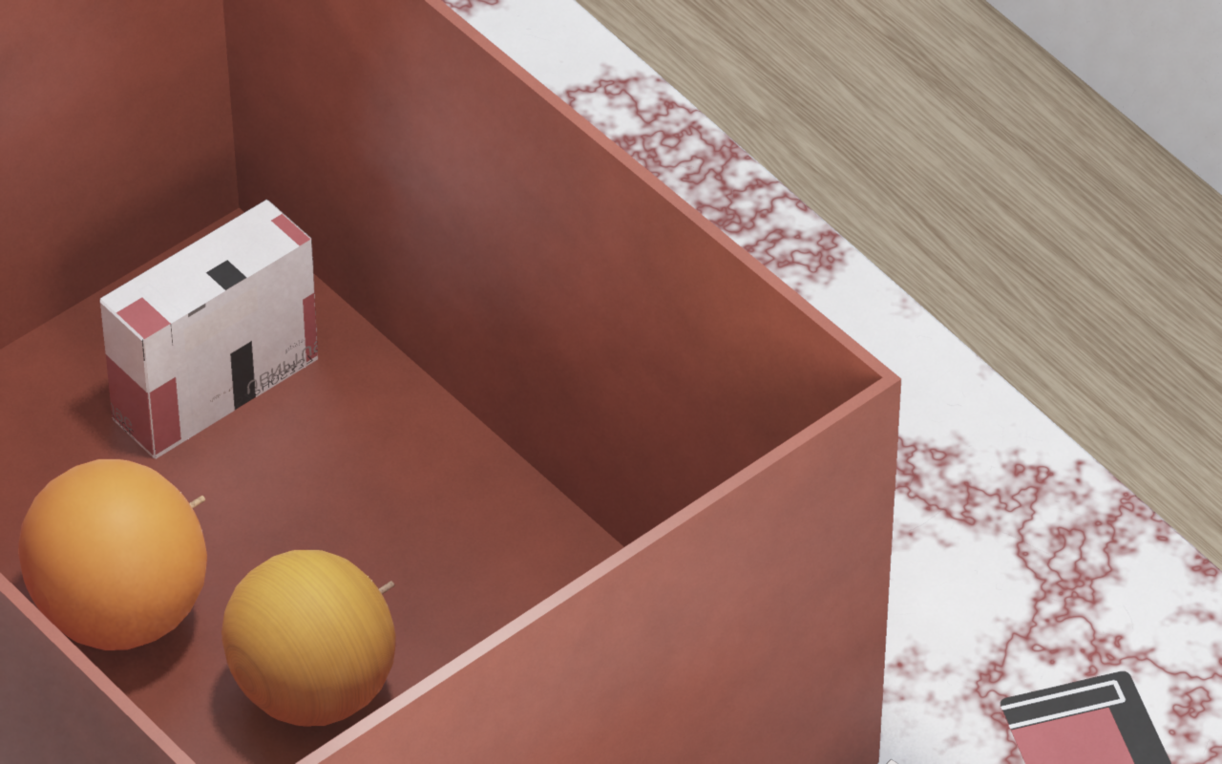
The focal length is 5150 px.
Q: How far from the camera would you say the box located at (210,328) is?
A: ~2.06 meters
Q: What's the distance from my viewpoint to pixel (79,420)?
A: ~2.11 meters
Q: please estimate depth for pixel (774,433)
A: ~1.91 meters
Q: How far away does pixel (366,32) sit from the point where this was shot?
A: ~2.01 meters
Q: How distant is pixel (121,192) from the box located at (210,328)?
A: ~0.09 meters
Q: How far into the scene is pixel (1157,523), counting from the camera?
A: ~2.07 meters
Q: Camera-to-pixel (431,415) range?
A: ~2.11 meters
